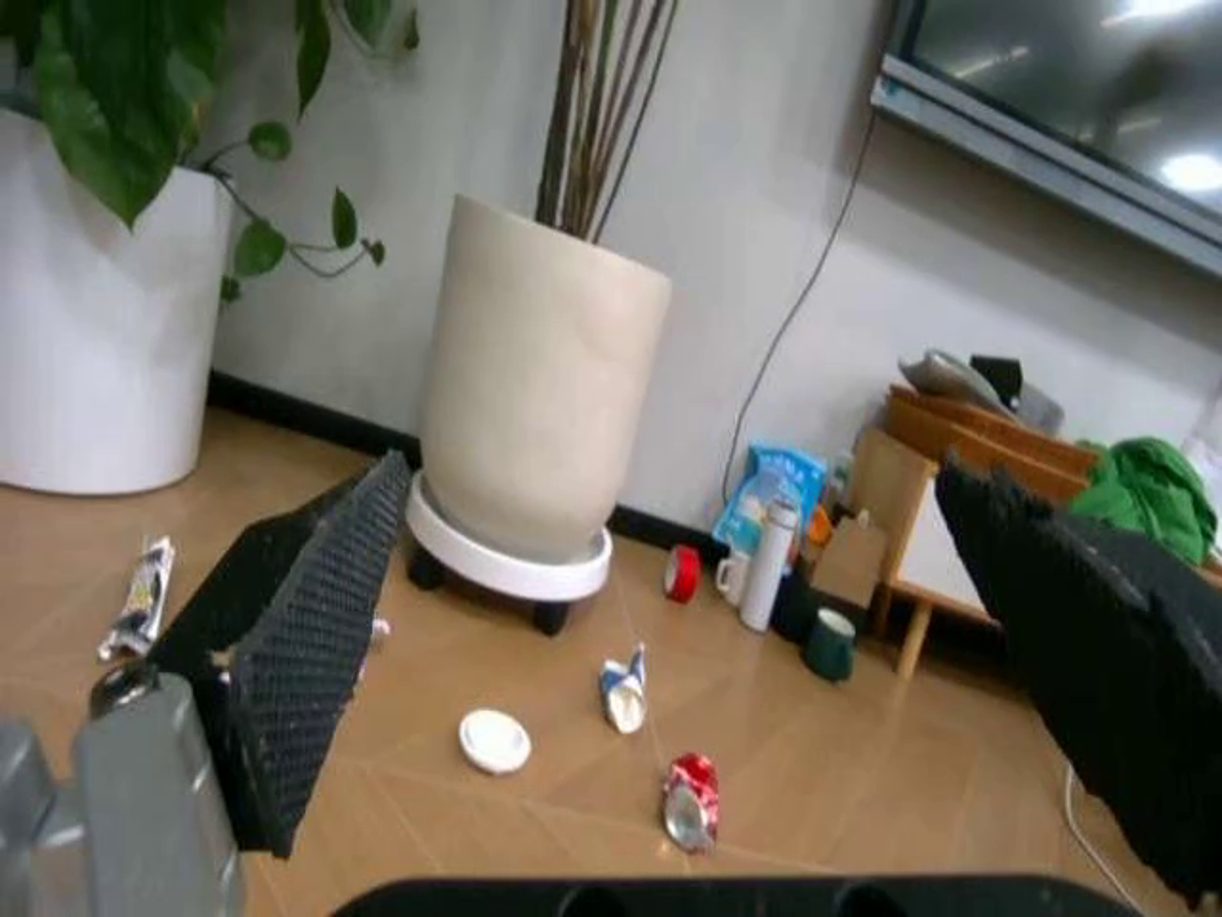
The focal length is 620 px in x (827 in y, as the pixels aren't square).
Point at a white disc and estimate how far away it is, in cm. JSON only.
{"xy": [493, 740], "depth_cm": 80.1}
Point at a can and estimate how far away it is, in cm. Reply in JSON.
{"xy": [690, 791], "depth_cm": 78.8}
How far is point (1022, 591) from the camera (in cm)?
10.1
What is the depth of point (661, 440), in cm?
156.8
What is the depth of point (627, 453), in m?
1.100
